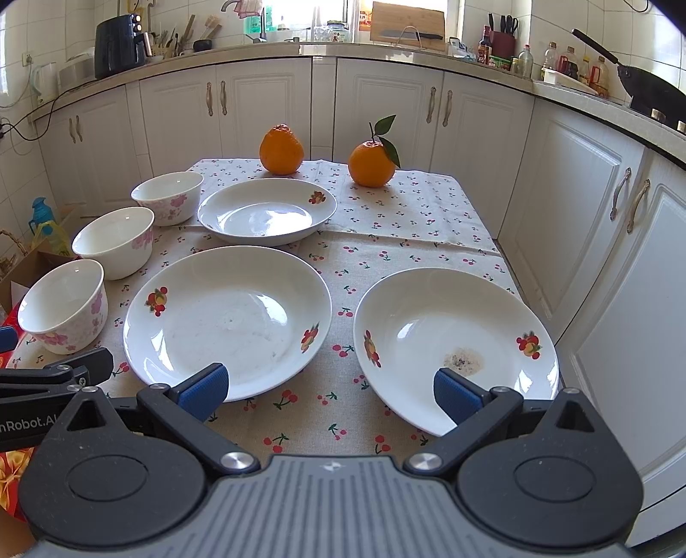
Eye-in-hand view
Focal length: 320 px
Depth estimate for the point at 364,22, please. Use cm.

Around 108 cm

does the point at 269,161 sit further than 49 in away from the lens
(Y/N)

N

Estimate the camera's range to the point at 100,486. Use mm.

Around 39 mm

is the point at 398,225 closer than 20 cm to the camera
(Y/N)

N

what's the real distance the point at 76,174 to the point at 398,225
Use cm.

Around 175 cm

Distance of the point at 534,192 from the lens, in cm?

Around 96 cm

